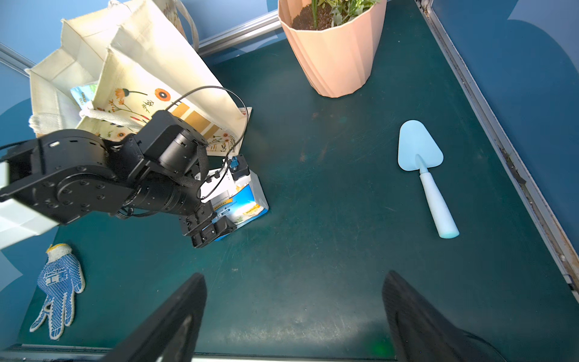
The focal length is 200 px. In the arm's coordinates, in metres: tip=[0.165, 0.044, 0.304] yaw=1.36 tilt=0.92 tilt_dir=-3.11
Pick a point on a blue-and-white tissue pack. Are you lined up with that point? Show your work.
Blue-and-white tissue pack: pixel (247, 204)
Where the gripper would land if lowered straight down: (341, 275)
Offset right in the image ≈ -0.148 m
Offset up in the image ≈ 0.106 m
Image right, in the arm's axes = (cos(yaw), sin(yaw)) = (cos(1.36), sin(1.36)) = (0.209, 0.978)
Image up, in the arm's axes = (-sin(yaw), cos(yaw)) = (-0.978, 0.209)
Move = offset right × image right + offset up × image up = -0.148 × (0.209, 0.978) + 0.106 × (-0.978, 0.209) = (-0.135, -0.123) m
Goal = tip + move = (0.165, 0.044) + (-0.135, -0.123) = (0.030, -0.079) m
Distance to move = √((-0.135)² + (-0.123)²) = 0.183 m
Lined up (within 0.02 m)? 0.183 ≥ 0.02, so no
